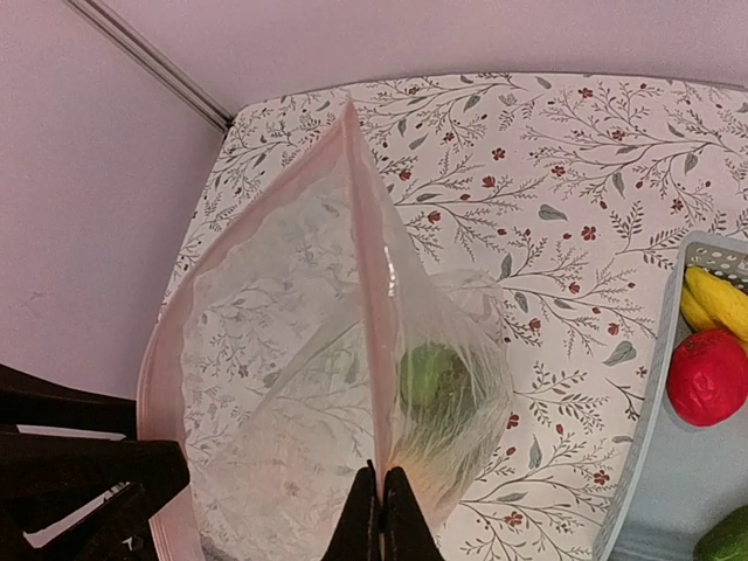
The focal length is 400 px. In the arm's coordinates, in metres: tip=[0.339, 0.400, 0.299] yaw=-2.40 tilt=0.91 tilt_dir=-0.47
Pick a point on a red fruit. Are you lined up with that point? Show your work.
Red fruit: at (707, 379)
Where the gripper would land if lowered vertically: (509, 438)
Gap right in the image ≈ 0.170 m
Gap up in the image ≈ 0.021 m
Image right, in the arm's axes = (cos(yaw), sin(yaw)) = (cos(-2.40), sin(-2.40)) = (-0.737, -0.675)
Image up, in the arm's axes = (-sin(yaw), cos(yaw)) = (0.675, -0.737)
Move = gap right · image right + gap up · image up = 0.170 · (-0.737, -0.675) + 0.021 · (0.675, -0.737) = (-0.111, -0.130) m
New position = tip + move = (0.339, 0.400) + (-0.111, -0.130) = (0.228, 0.270) m
Distance to move = √((-0.111)² + (-0.130)²) = 0.171 m
Lined up (within 0.02 m)? 0.171 ≥ 0.02, so no
